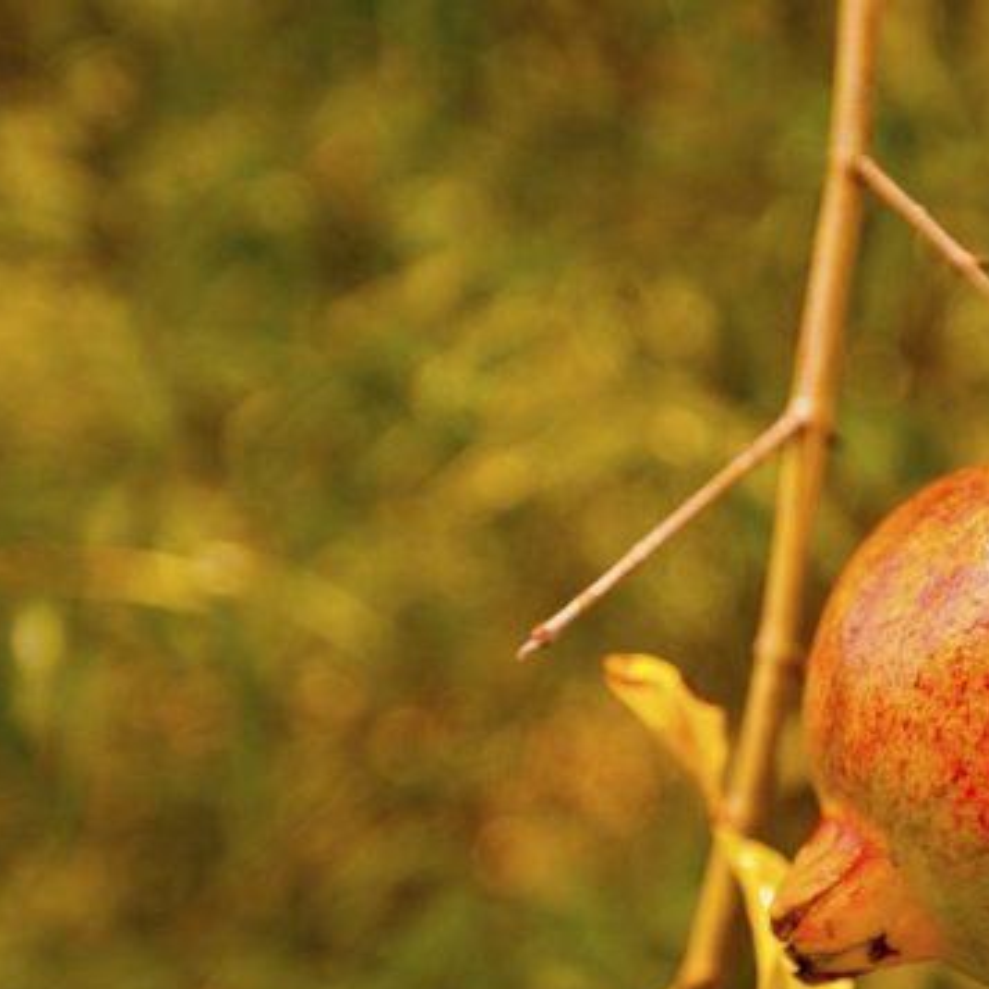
Estimate how far from the lens the forked twig at x=968, y=270 is.
Answer: 42.9 centimeters.
The thin twig at x=666, y=530 is how far from the camera?
Answer: 41.8 centimeters.
Guess how far the spot at x=815, y=904 is from the lens.
Answer: 41.0 centimeters.
What depth does the camera see the spot at x=896, y=752 at?
Answer: 39.9 centimeters.
